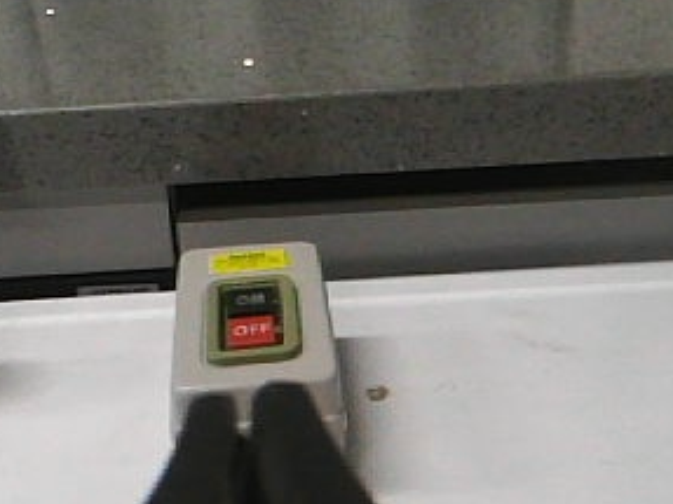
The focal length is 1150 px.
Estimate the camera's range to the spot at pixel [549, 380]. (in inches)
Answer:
Around 18.3 in.
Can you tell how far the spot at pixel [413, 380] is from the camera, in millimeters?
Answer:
Around 468 mm.
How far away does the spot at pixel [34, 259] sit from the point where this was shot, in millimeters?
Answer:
Around 536 mm.
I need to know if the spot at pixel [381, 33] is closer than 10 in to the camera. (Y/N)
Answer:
N.
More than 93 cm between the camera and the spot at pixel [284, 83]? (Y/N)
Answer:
N.
